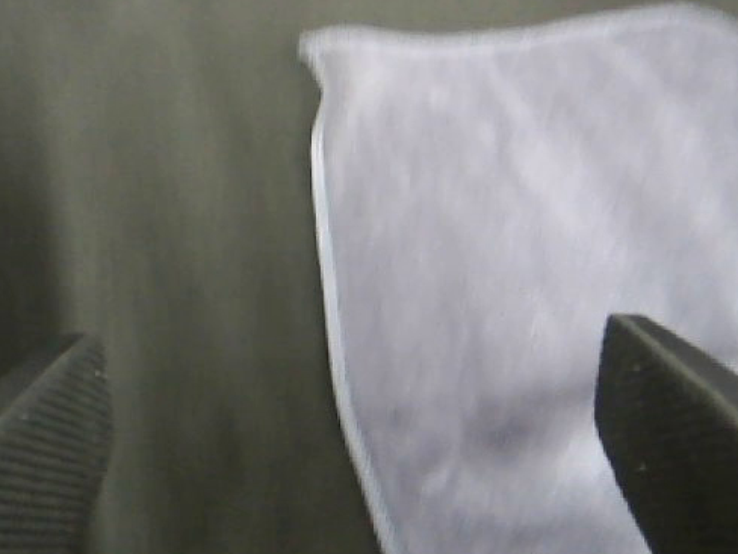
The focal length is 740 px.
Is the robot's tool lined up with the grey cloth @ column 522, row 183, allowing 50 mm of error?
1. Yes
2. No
2
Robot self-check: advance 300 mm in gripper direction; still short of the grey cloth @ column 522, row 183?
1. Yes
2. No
2
